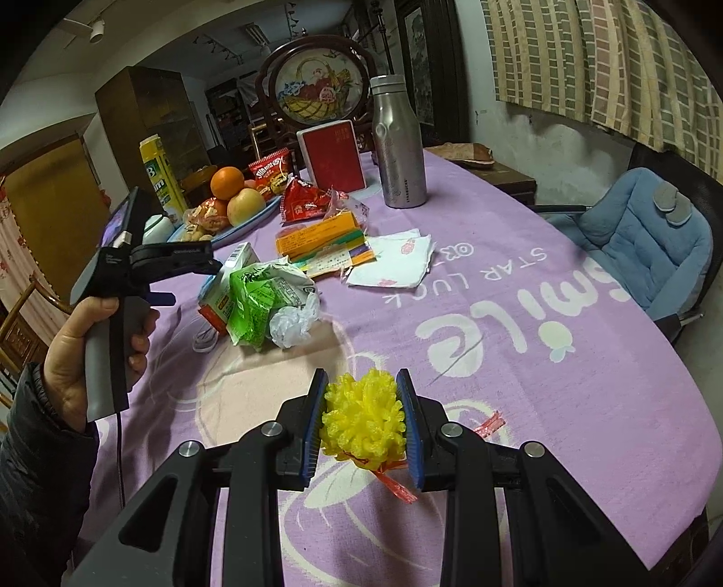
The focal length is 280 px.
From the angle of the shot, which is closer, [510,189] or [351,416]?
[351,416]

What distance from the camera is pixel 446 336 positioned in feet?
0.731

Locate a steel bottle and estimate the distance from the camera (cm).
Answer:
(400,145), 34.8 cm

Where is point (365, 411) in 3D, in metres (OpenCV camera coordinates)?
(0.001, 0.038, 0.096)

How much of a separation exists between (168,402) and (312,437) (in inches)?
9.44

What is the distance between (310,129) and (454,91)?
1.471 meters

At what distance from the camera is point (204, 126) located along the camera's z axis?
3.216 metres

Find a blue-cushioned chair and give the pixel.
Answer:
(632, 239)

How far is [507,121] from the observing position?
107.1 cm

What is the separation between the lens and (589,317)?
0.192m

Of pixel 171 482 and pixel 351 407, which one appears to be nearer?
pixel 171 482

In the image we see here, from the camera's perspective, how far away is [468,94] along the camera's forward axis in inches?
49.62

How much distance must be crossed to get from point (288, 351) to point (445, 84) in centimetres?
180.7

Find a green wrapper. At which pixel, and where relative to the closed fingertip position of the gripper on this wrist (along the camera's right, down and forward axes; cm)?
(257, 303), offset (-9.1, -4.0, 9.6)

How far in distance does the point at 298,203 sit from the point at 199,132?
3.432m

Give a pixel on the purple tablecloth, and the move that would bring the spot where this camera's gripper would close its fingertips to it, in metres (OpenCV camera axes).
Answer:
(519, 361), offset (0.120, 0.005, 0.058)

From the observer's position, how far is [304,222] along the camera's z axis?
0.450 metres

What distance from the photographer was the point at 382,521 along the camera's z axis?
131 millimetres

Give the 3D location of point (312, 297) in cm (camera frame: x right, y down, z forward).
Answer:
(-4.4, -0.9, 24.0)

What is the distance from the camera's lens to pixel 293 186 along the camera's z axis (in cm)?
43.0

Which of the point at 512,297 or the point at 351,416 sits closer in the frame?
the point at 351,416

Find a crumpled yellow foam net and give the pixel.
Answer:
(361, 420)

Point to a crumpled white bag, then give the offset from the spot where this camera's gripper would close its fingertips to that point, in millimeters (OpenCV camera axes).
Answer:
(291, 321), offset (-57, -26, 86)
